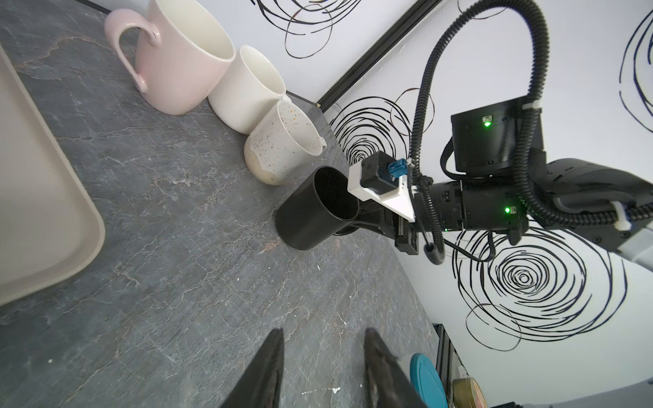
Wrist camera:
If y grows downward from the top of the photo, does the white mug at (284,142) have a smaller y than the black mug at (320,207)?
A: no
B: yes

B: yes

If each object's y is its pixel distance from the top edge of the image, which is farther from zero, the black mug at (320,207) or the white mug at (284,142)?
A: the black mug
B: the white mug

A: the black mug

